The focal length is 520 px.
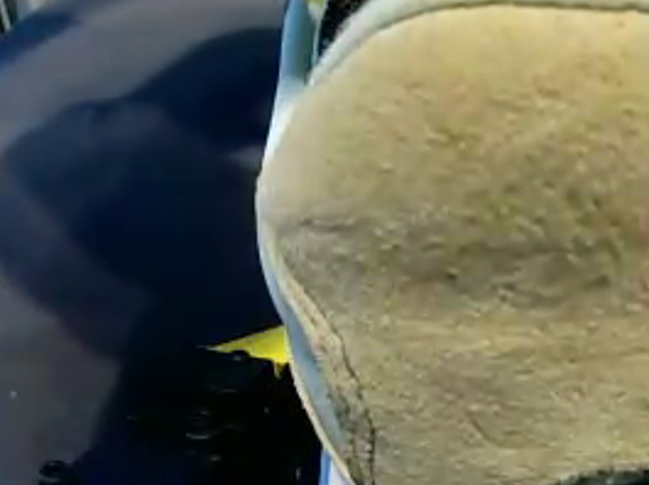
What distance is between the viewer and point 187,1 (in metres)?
0.365

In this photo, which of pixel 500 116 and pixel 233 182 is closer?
pixel 500 116

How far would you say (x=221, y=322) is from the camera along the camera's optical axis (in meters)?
0.165

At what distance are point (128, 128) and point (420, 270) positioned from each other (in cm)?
23.4

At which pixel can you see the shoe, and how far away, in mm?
(530,216), 45 mm

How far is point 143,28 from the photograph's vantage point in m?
0.340

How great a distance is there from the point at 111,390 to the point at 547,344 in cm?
14.4

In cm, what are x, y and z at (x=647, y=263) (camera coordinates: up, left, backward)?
(-0.3, -3.2, -4.4)

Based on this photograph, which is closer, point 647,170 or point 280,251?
point 647,170

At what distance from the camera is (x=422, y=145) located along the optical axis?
0.046m

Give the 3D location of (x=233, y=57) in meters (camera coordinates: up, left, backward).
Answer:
(0.101, 0.057, -0.285)

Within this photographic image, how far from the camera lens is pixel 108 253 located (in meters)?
0.193

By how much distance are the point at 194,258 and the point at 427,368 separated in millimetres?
142

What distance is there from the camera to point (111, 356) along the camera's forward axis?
0.162 metres

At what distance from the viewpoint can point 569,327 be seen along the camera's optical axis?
49 millimetres

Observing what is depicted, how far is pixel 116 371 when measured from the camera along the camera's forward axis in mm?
158

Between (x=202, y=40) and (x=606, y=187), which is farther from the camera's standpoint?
(x=202, y=40)
